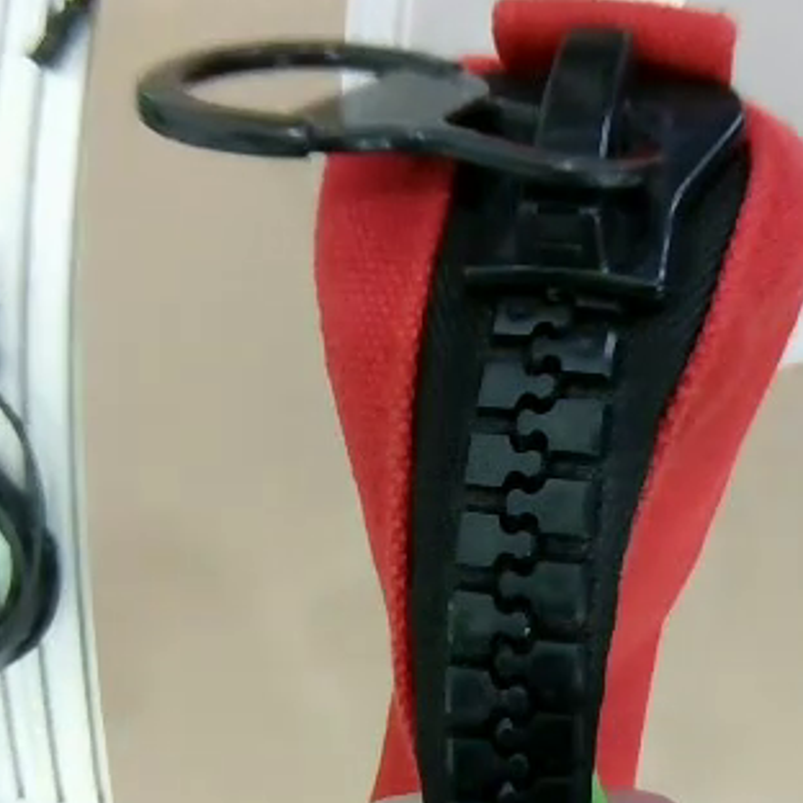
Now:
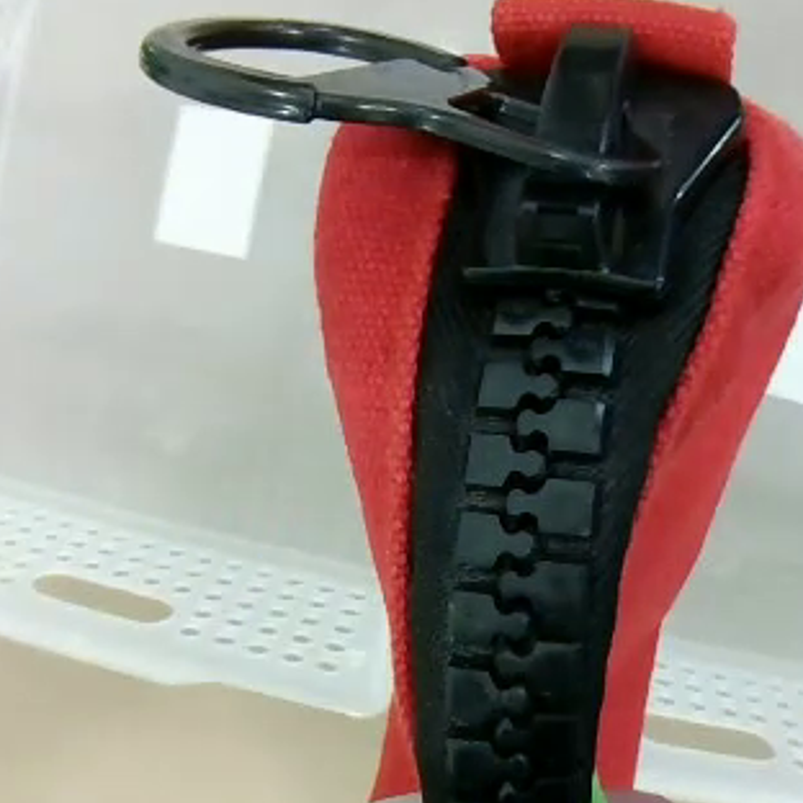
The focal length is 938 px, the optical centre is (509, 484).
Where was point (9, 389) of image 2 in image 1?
hidden
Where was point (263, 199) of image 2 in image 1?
out of view
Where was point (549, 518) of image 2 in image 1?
moved
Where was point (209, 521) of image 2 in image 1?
hidden
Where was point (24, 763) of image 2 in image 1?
hidden
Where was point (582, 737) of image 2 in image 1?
on the gripper
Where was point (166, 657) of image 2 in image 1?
hidden
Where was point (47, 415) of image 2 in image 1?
hidden
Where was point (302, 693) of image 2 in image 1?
out of view
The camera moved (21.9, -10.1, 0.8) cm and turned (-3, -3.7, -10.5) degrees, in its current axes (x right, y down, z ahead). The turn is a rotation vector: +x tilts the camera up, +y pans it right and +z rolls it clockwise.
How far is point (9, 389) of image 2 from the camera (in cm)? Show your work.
Same point in image 1: hidden, so can't triangulate
Depth ≈ 33.7 cm
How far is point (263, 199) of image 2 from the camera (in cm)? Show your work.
Same point in image 1: out of view, so can't triangulate
Depth ≈ 31.3 cm
